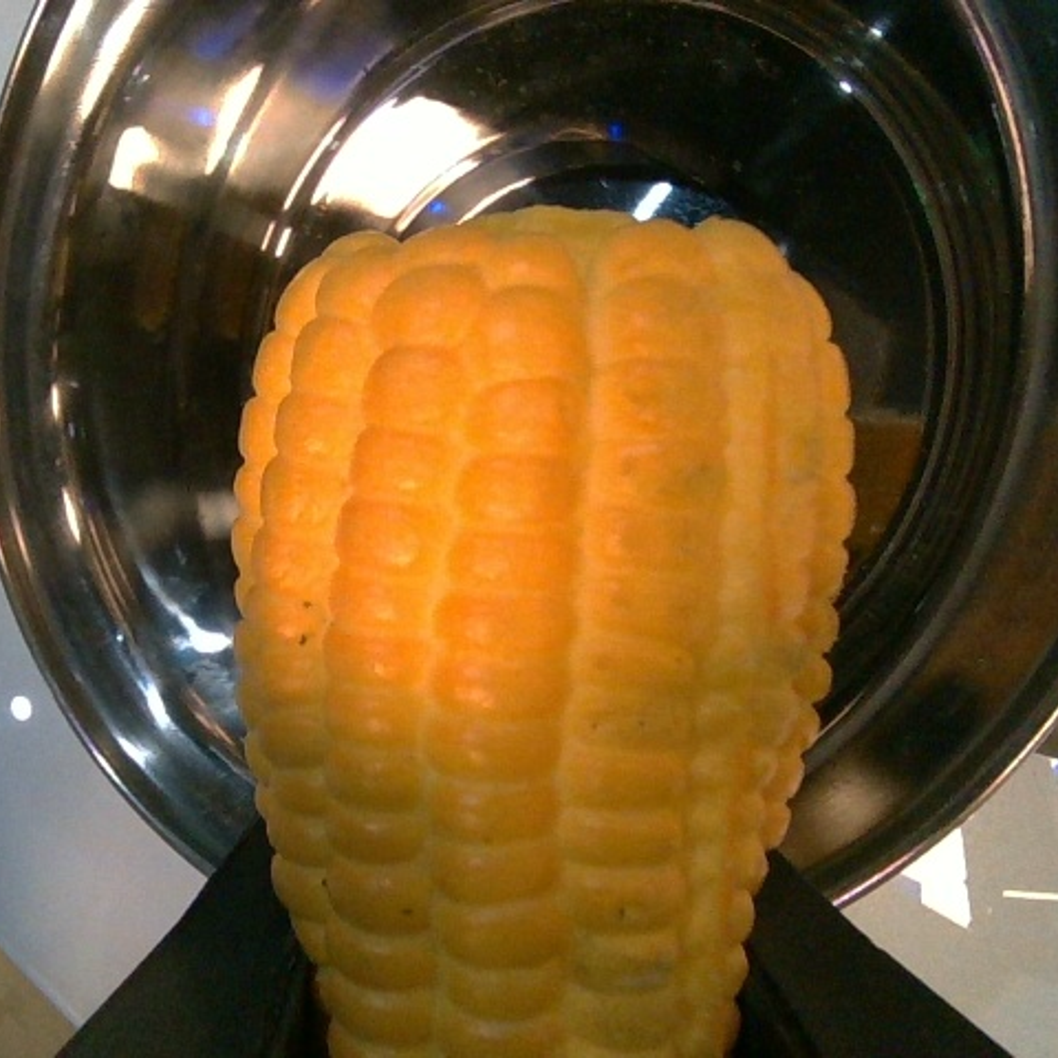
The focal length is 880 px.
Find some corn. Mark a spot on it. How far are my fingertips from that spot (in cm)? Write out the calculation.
Where the fingertips would meet: pixel (479, 736), depth ≈ 10.0 cm
Corn: pixel (545, 494), depth ≈ 6.2 cm
Forward = object depth − fingertip depth = 6.2 − 10.0 = -3.8 cm
Right of the fingertips ≈ 0.2 cm
Down from the fingertips ≈ -2.6 cm
Total distance = √(forward² + right² + down²) = √((-3.8)² + 0.2² + (-2.6)²) = 4.6 cm
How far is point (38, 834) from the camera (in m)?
0.441
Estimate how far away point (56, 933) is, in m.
0.440
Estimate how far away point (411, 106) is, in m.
0.239
